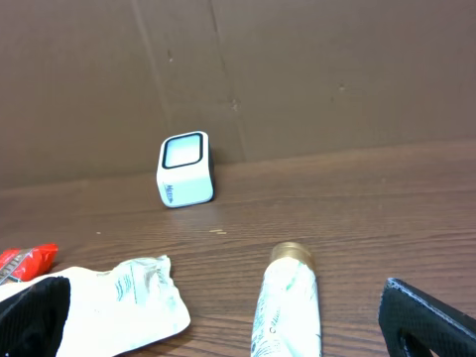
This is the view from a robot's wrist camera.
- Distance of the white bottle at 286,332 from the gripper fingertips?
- 17.3 cm
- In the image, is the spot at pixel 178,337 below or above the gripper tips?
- below
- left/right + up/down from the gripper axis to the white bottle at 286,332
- right 4.7 cm, down 13.4 cm
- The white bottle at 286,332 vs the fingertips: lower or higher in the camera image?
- lower
